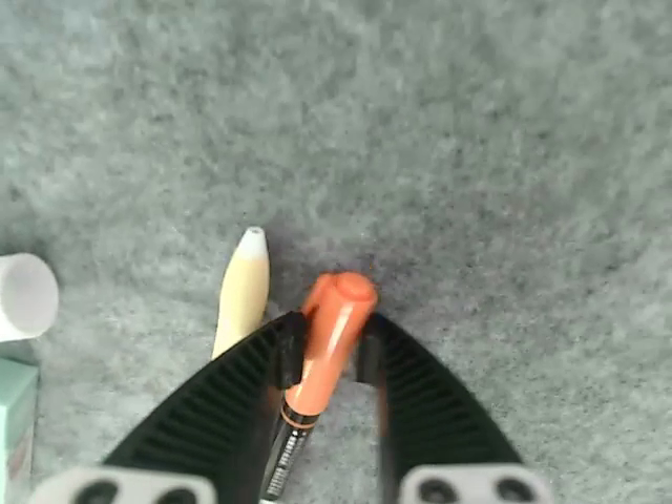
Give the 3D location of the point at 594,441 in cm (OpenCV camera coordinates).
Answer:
(7.6, 5.7, 14.4)

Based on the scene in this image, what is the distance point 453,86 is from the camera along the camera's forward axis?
10.0 cm

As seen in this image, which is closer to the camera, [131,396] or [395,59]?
[395,59]

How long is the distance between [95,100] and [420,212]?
7.7cm

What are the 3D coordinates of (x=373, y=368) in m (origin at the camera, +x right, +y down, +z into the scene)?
(0.007, 0.028, 0.116)

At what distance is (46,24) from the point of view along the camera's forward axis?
0.10 m

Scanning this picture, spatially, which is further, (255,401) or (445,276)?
(445,276)

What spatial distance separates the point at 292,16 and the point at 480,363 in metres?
0.10

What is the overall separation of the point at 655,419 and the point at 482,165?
0.10m

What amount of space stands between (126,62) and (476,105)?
0.244 ft

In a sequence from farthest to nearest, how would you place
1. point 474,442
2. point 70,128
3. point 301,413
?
point 301,413, point 70,128, point 474,442

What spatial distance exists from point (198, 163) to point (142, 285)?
0.124 feet

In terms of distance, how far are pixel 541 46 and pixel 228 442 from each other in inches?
3.86

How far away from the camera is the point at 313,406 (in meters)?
0.13

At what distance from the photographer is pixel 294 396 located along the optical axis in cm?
12.9

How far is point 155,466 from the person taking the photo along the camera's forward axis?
0.08m

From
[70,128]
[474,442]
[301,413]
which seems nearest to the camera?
[474,442]

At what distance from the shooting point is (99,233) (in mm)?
118

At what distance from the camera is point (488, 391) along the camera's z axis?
0.449ft

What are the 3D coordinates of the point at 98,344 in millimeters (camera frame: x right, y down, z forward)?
(-69, 26, 133)

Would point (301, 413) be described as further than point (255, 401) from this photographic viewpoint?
Yes

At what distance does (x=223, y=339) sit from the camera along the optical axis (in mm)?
129

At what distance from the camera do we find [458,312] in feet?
0.41
